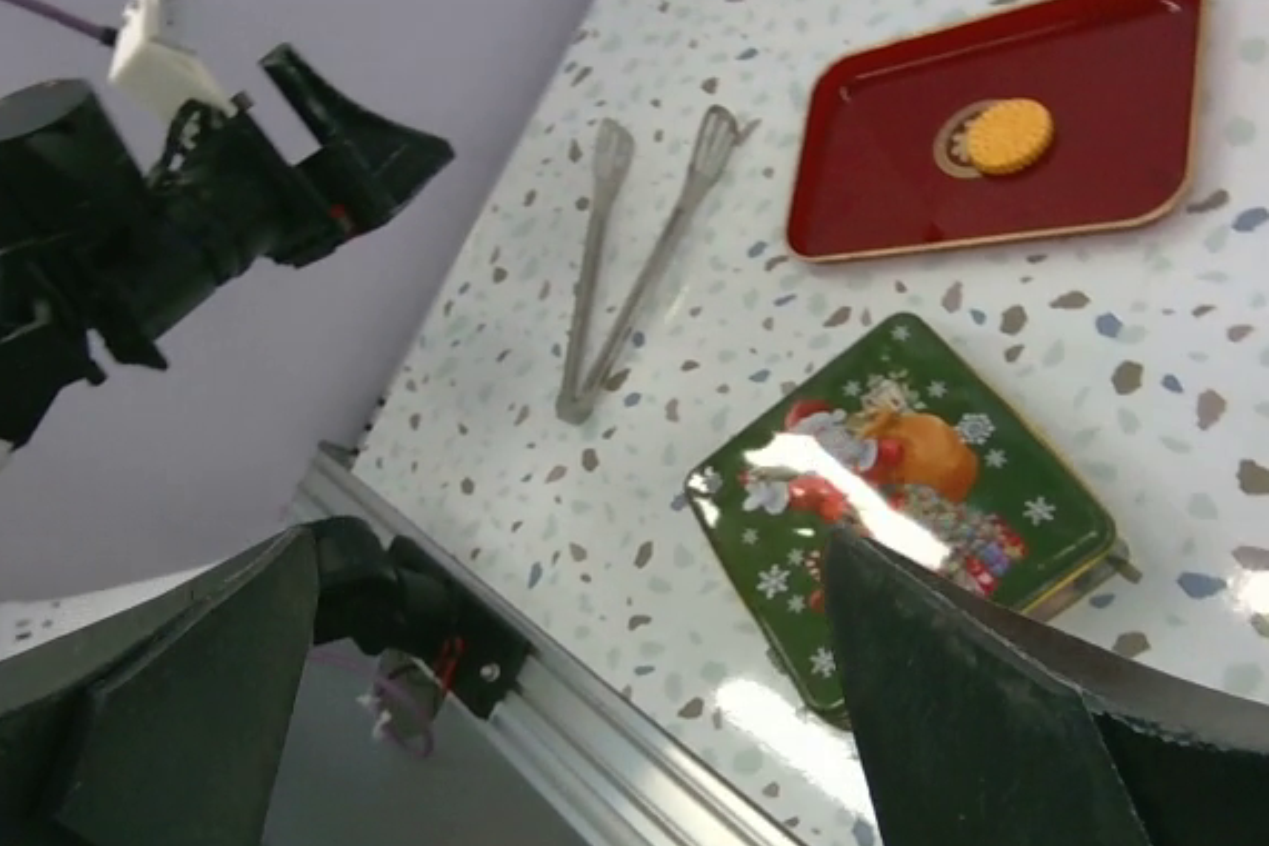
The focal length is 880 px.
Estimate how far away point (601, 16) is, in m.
0.864
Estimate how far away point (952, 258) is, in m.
0.543
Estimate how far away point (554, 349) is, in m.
0.752
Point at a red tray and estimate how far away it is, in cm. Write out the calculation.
Position in the image: (1114, 54)
Edge pixels: (802, 137), (1193, 93)
Apparent span = √((1193 − 802)² + (137 − 93)²) = 393 px
True span ≈ 23.3 cm
Depth = focal length × true span / apparent span = 880 × 23.3 / 393 = 52.2 cm
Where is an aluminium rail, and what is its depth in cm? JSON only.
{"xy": [736, 809], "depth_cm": 51.8}
